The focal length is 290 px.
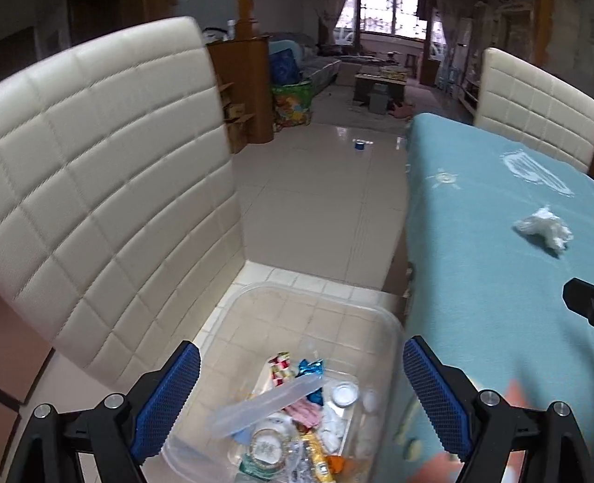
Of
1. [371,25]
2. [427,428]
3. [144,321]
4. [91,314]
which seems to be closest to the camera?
[427,428]

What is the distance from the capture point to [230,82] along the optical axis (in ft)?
6.199

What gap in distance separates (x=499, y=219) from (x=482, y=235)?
0.050m

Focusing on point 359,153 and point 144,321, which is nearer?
point 144,321

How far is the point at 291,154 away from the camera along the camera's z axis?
204.8 cm

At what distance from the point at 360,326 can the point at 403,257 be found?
0.346m

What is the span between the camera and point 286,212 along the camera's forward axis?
59.91 inches

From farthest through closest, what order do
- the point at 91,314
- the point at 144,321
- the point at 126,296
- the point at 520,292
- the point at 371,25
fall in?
1. the point at 371,25
2. the point at 144,321
3. the point at 126,296
4. the point at 91,314
5. the point at 520,292

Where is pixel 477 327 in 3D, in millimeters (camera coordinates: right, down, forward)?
(124, 56, 161)

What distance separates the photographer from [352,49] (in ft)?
15.454

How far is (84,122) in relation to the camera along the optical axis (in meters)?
0.220

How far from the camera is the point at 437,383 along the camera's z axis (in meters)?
0.076

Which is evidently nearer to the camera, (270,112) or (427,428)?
(427,428)

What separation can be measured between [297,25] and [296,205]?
463.9cm

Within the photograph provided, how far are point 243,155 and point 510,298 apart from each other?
208.2cm

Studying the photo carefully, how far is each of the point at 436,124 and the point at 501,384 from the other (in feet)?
1.565

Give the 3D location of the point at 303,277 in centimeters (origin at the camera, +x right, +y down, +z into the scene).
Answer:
(1.4, 7.8, 61.0)

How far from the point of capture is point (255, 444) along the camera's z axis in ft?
1.019

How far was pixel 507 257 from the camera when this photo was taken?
0.683 ft

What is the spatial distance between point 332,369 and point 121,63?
53.9 centimetres

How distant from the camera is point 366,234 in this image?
54.95 inches

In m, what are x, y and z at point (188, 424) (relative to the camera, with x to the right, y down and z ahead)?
(-0.133, 0.218, 0.276)

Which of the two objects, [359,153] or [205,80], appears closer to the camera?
[205,80]
